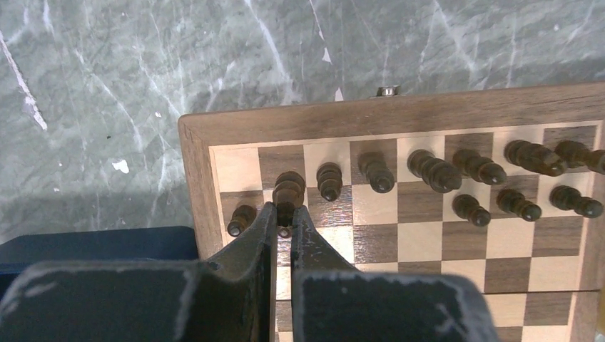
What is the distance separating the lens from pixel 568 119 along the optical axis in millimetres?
190

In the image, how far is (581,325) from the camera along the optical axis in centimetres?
22.3

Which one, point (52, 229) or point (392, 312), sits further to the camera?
point (52, 229)

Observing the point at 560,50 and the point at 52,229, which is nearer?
the point at 560,50

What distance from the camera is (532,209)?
180 millimetres

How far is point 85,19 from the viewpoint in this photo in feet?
0.719

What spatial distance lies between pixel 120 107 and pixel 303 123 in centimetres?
14.4

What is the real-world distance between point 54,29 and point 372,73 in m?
0.233

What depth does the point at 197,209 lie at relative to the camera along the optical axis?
22.2cm

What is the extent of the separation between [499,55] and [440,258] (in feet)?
0.480

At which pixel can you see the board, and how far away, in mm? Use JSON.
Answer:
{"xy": [192, 164], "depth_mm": 214}

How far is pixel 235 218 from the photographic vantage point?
0.203 meters

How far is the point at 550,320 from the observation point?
22.4 cm

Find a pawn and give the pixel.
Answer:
(241, 220)

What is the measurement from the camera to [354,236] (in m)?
0.219

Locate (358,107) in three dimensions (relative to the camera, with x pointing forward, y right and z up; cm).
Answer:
(19.8, 3.6, 4.2)

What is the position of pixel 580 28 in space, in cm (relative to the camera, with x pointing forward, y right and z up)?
(20.0, 18.2, 9.5)

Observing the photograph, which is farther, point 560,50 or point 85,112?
point 85,112

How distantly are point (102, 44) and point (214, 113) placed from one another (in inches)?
4.12
